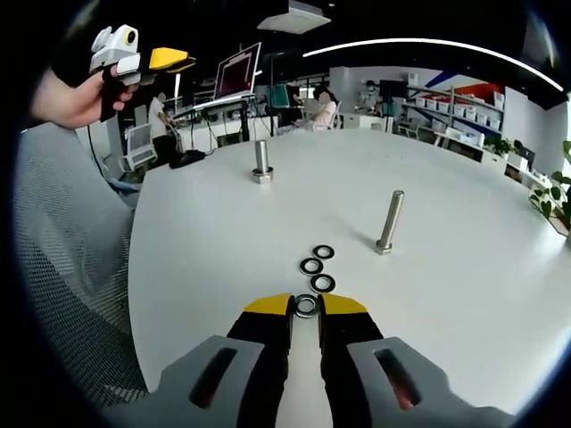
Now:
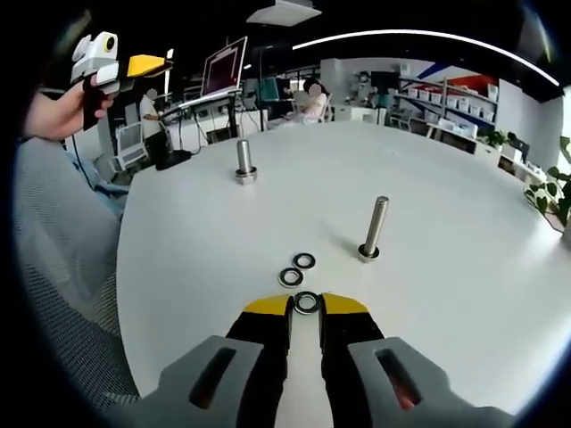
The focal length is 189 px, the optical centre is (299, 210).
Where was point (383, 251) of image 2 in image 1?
[396, 248]
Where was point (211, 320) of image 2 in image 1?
[229, 307]
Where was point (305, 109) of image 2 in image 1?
[314, 116]
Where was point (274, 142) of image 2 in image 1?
[288, 145]
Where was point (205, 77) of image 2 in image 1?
[218, 81]
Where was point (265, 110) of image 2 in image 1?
[275, 116]
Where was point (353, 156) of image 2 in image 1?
[365, 161]
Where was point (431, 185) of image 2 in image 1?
[440, 189]
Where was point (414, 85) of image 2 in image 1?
[422, 94]
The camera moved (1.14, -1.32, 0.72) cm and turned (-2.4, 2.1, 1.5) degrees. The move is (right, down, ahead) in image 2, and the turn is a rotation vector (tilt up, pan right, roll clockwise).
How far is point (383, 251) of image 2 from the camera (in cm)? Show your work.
In image 1: (396, 248)
Lens distortion: too large to triangulate
Depth ~ 15.7 cm
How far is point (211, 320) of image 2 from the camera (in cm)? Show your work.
In image 1: (229, 307)
Lens distortion: too large to triangulate
Depth ~ 10.4 cm
